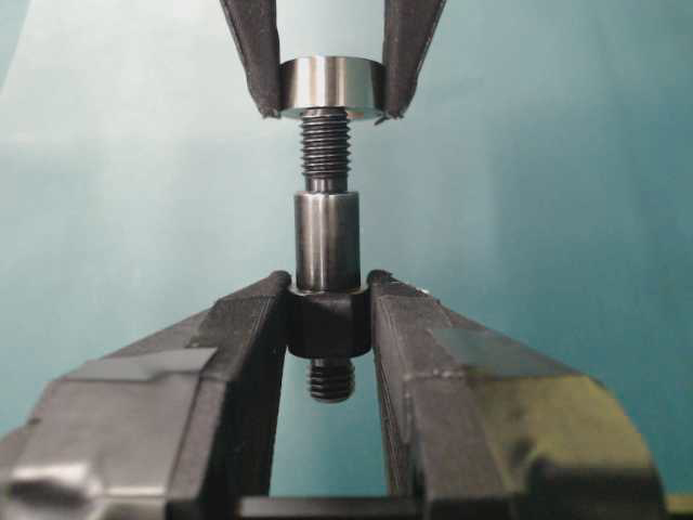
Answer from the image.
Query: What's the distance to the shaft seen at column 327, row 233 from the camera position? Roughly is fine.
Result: 153 mm
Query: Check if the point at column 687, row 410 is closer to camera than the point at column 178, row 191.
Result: yes
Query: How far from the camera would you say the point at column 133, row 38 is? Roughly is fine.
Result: 337 mm
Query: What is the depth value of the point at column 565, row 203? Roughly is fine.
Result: 270 mm
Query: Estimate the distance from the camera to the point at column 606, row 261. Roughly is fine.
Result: 256 mm
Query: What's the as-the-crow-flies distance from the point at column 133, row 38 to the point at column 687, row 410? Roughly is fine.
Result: 285 mm
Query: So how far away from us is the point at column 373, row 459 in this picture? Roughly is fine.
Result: 226 mm
